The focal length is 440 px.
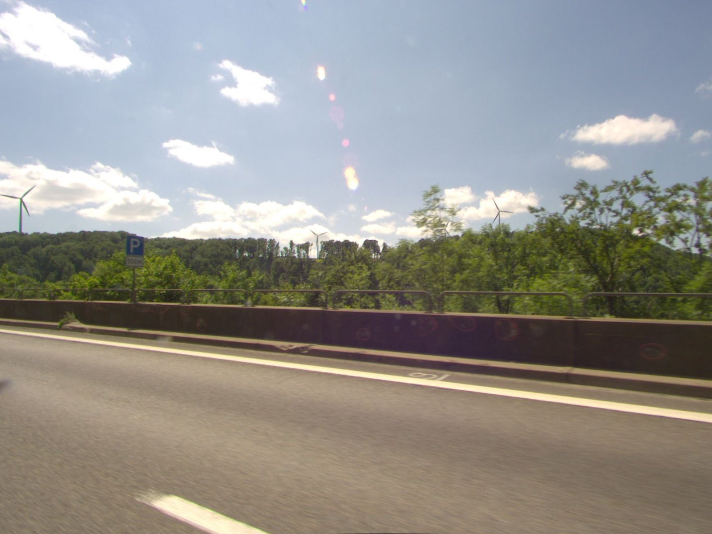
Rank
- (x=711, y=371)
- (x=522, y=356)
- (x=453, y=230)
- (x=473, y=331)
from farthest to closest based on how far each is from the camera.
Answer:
(x=453, y=230) → (x=473, y=331) → (x=522, y=356) → (x=711, y=371)

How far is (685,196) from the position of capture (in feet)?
46.9

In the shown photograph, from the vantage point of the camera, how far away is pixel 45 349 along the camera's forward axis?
10.2 meters

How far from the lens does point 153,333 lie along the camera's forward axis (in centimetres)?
1181

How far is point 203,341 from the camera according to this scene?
1059 cm

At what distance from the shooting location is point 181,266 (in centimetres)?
2458

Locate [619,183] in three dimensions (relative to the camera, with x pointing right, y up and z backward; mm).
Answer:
(9992, 3065, -16010)

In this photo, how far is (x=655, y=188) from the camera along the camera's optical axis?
14730 millimetres

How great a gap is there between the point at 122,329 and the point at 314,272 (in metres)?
7.22

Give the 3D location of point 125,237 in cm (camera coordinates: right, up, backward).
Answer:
(-703, 86, -1390)

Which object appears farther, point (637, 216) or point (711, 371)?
point (637, 216)

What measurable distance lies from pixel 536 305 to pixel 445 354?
6032mm

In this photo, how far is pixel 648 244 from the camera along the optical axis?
12.6 m

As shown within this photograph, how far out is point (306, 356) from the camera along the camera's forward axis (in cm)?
872

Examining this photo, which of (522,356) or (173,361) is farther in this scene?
(173,361)

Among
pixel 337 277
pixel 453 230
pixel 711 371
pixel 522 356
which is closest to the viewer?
pixel 711 371

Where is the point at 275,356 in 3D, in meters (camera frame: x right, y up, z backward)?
(-1.58, -1.70, -8.74)

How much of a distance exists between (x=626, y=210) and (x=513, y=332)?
34.8 ft

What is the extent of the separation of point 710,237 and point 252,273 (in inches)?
827

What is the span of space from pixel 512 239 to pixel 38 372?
1906 cm

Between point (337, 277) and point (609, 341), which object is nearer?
point (609, 341)

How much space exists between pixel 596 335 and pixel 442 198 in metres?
7.50

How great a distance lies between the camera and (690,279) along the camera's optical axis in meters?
12.5
